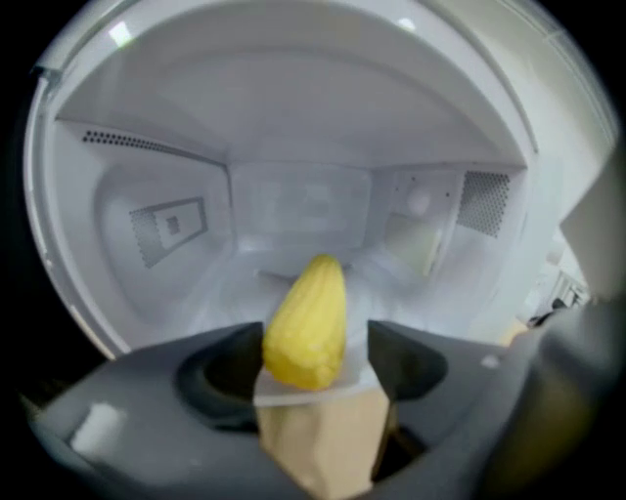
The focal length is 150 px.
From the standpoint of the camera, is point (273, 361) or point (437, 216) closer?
point (273, 361)

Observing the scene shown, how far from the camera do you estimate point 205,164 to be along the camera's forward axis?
17.3 cm

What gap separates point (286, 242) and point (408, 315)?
0.789 ft

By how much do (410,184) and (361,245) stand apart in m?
0.163

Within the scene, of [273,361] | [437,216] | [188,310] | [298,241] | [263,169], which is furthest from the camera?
[298,241]

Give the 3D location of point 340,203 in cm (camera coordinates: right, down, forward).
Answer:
(5.3, -9.2, 27.9)

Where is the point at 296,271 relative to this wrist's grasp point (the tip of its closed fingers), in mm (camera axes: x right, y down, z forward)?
(-34, -20, 114)

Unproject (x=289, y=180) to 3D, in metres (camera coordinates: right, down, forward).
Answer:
(-0.045, -0.127, 0.250)

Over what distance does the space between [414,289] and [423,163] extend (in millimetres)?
170

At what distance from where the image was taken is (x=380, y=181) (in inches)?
9.66

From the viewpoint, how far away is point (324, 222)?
11.41 inches

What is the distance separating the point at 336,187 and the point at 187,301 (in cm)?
28.6

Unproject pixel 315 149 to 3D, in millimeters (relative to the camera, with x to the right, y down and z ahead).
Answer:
(2, -159, 206)

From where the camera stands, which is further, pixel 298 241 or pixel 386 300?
pixel 298 241

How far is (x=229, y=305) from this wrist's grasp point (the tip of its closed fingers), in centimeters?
10.9

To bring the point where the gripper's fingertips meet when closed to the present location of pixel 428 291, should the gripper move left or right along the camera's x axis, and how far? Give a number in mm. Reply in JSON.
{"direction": "right", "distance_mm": 136}

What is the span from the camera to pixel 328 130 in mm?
146

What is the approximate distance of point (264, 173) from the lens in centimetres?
23.9

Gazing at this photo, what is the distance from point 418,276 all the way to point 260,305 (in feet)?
0.665

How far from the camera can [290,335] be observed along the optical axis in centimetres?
6.9

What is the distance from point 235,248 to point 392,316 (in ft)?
0.910

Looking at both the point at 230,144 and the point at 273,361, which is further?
the point at 230,144

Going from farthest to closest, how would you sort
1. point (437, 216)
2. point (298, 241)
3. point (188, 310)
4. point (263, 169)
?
point (298, 241)
point (263, 169)
point (437, 216)
point (188, 310)

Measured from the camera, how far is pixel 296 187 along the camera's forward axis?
10.15 inches

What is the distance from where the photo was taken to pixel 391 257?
0.233 meters

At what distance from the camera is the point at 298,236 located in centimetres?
29.4

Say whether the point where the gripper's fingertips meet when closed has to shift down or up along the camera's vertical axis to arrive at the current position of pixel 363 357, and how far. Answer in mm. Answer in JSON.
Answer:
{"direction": "down", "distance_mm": 34}
